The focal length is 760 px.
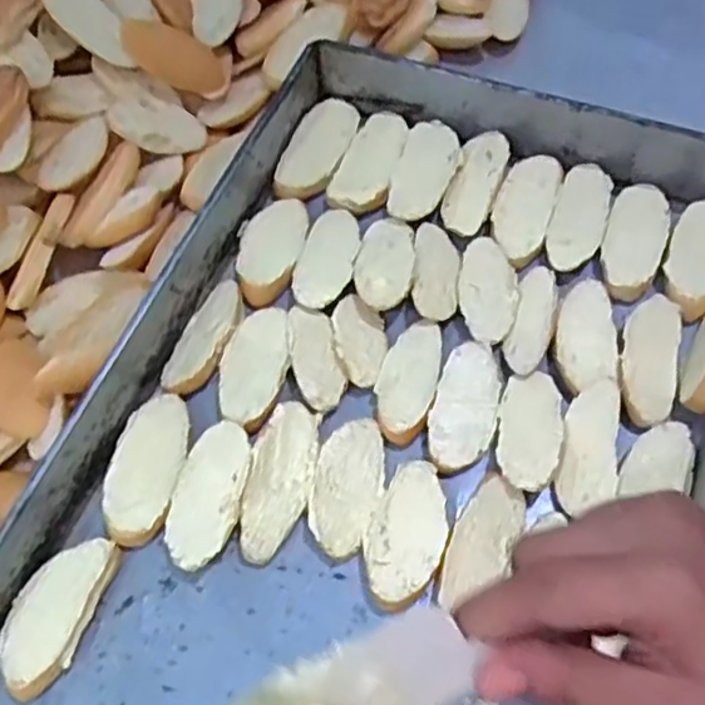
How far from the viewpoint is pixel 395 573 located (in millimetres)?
441

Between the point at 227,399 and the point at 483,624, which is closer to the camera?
the point at 483,624

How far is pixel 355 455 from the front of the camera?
486 millimetres

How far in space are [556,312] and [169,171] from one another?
314mm

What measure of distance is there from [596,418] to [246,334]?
0.241 metres

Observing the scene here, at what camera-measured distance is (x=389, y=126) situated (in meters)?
0.610

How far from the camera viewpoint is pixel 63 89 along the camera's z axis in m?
0.599

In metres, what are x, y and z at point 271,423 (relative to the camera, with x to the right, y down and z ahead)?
(-0.053, 0.046, 0.490)

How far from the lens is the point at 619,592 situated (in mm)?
239

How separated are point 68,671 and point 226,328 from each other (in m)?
0.233

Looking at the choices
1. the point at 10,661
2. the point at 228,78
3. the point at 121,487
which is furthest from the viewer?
the point at 228,78

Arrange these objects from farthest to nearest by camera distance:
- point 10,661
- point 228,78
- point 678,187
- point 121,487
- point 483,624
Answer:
point 228,78 → point 678,187 → point 121,487 → point 10,661 → point 483,624

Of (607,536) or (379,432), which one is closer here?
(607,536)

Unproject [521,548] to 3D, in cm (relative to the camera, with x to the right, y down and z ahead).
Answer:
(6.1, 7.1, 27.3)

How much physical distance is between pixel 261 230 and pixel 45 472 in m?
0.230

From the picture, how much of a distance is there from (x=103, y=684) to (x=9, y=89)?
41.8 cm

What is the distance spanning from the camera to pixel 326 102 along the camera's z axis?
622mm

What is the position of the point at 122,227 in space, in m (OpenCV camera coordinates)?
(-0.169, -0.091, 0.553)

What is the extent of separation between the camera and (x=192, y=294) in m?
0.540

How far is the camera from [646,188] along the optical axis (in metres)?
0.558

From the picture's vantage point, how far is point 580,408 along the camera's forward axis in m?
0.477

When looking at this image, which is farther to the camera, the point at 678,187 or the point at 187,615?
the point at 678,187

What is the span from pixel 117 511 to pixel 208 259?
18.9 centimetres
